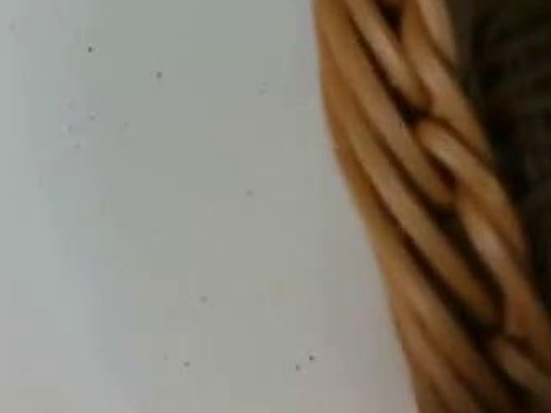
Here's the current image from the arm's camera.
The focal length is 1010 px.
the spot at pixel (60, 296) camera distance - 17.1 cm
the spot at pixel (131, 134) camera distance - 17.7 cm
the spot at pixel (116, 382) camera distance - 17.1 cm
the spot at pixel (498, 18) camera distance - 17.1 cm
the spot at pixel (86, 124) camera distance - 17.6 cm
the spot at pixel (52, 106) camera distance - 17.6 cm
